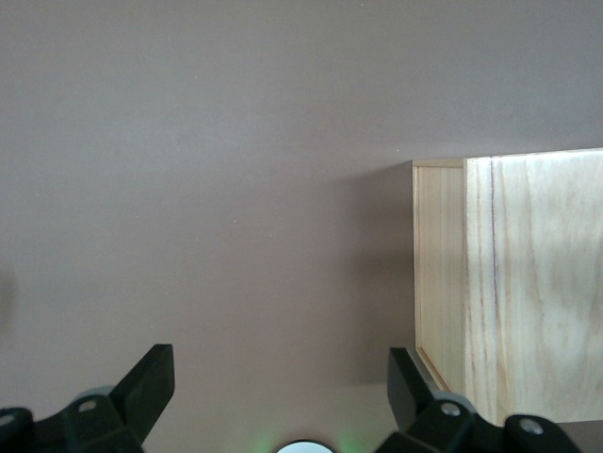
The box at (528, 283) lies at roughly forty-three centimetres from the camera.
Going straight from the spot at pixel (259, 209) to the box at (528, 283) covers forty-one centimetres.
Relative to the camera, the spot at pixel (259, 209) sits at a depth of sixty-three centimetres.
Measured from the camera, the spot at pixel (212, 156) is sixty-two centimetres away.
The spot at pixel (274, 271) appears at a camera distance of sixty-five centimetres.
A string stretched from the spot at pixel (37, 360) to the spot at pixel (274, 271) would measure forty-eight centimetres.
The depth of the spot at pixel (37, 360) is sixty-eight centimetres.
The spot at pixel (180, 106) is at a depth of sixty centimetres.
